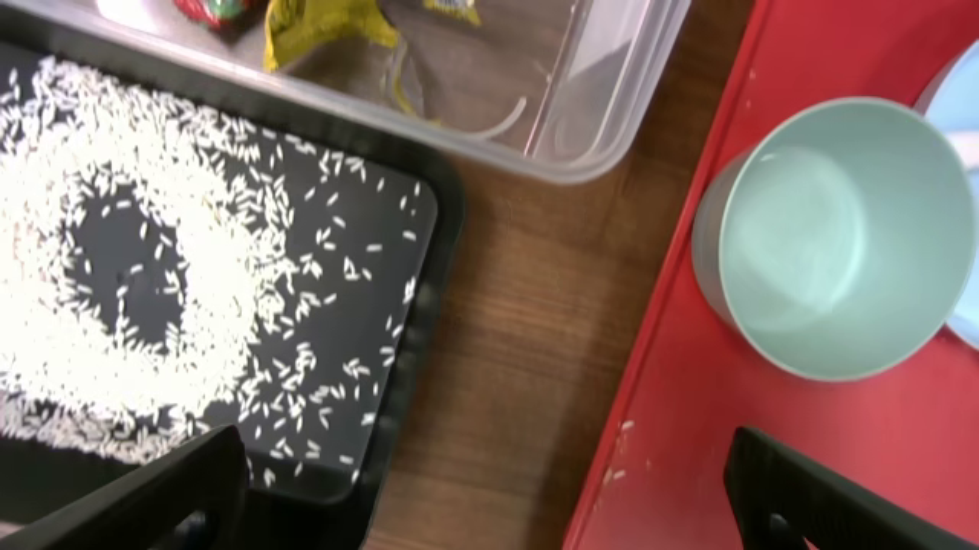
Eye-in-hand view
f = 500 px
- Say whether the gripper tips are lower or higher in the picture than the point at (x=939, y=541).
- Higher
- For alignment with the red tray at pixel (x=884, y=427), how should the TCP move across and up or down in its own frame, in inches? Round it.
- Right 9 in; down 5 in
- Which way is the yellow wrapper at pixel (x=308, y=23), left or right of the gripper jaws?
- Left
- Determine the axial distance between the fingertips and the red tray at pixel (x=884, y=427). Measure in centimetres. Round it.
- 14 cm
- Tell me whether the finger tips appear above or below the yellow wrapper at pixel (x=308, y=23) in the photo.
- Below
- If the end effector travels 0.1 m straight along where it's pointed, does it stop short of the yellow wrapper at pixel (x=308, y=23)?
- Yes
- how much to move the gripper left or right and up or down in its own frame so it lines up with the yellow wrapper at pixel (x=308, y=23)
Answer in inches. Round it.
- Left 3 in; up 3 in
